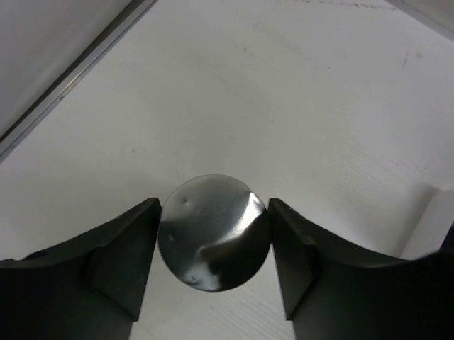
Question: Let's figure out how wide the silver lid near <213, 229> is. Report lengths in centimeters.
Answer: about 5.6 centimeters

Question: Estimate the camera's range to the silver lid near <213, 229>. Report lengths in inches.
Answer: about 5.2 inches

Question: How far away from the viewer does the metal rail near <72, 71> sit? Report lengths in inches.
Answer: about 13.1 inches

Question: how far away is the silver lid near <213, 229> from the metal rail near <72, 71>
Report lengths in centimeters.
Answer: about 30.7 centimeters

